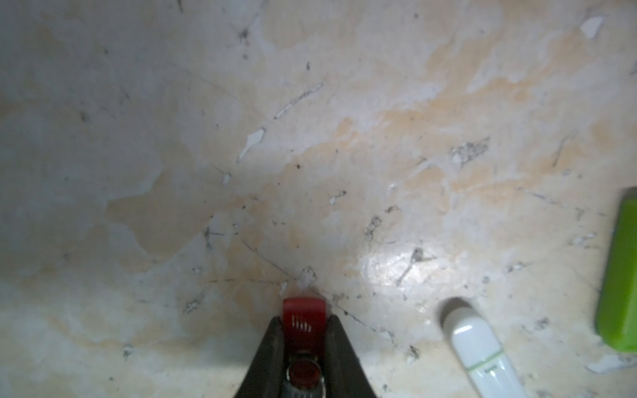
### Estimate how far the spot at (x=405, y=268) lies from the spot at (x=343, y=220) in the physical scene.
From the spot at (x=343, y=220) to the spot at (x=405, y=268) it is 2.8cm.

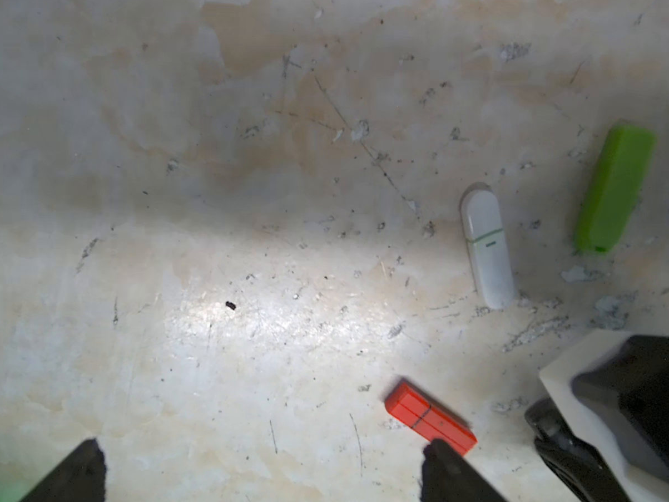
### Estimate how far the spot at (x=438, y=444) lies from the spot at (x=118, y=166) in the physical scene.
From the spot at (x=118, y=166) to the spot at (x=438, y=444) it is 15.5cm.

